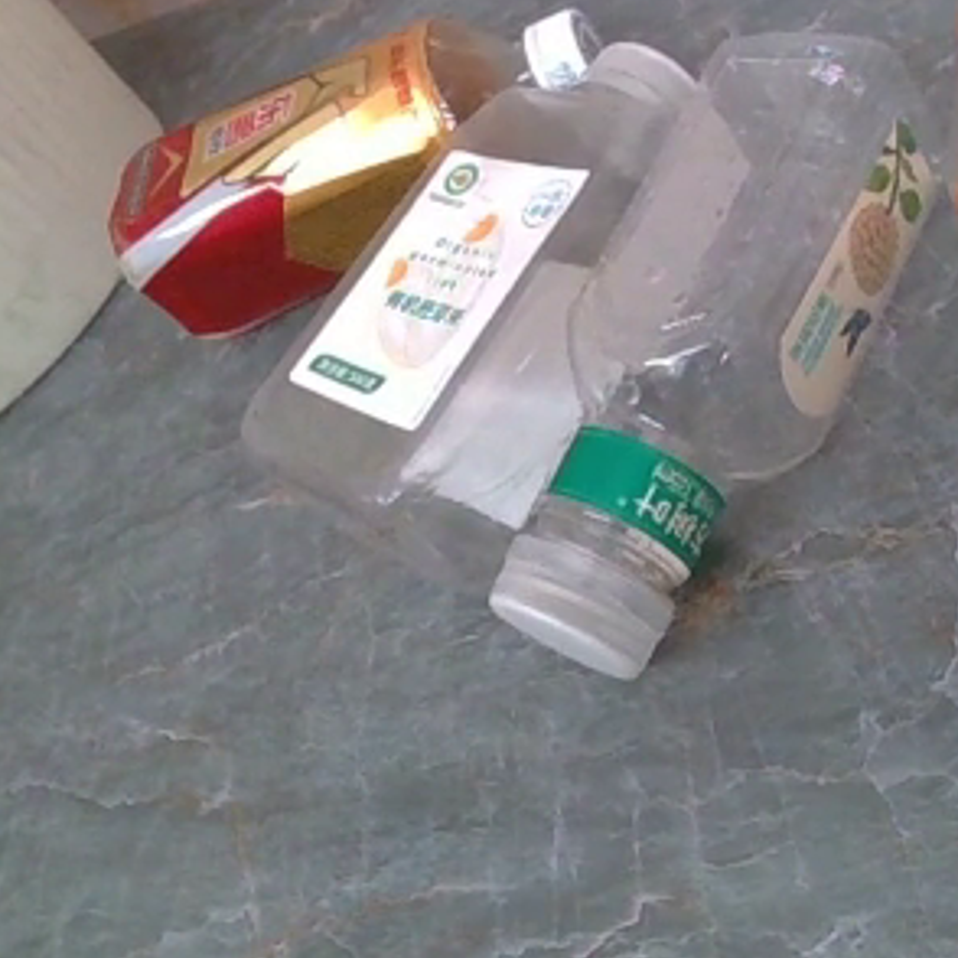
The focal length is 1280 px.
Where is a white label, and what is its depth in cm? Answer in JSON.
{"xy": [425, 301], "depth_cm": 35.4}
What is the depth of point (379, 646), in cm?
36.2
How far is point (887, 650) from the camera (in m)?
0.28
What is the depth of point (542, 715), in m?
0.32
